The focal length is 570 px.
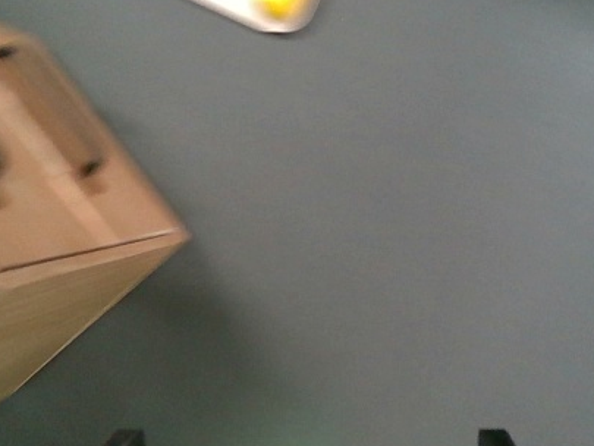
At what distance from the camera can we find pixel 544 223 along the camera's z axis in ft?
2.085

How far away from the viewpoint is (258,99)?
70.4 centimetres

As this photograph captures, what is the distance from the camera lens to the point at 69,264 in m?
0.535

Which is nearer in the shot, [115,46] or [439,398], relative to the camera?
[439,398]

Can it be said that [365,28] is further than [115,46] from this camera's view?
No

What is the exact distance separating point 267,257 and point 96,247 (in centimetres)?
21.5

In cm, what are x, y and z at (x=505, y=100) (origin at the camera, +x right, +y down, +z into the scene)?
(23.7, -14.0, 63.2)

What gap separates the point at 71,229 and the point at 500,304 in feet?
1.575

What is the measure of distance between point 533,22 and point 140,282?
580 millimetres

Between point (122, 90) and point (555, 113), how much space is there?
53.0 cm

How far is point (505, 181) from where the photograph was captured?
642 millimetres

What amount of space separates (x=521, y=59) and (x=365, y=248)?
28.1cm

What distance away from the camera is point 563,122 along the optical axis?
2.033 feet

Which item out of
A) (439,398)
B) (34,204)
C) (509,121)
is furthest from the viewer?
(439,398)

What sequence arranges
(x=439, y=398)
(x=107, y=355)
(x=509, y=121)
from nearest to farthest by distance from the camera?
1. (x=509, y=121)
2. (x=439, y=398)
3. (x=107, y=355)

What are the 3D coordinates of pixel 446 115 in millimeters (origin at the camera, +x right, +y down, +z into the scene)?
(174, -125, 650)

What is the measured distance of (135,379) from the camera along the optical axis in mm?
786

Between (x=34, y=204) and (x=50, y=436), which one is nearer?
(x=34, y=204)

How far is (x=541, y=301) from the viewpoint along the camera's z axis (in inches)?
25.39

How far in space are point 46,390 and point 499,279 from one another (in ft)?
2.118

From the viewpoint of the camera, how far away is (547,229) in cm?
63.6

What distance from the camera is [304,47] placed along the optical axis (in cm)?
68.3

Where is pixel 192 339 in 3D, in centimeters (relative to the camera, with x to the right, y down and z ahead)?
(-13.7, 15.6, 75.8)
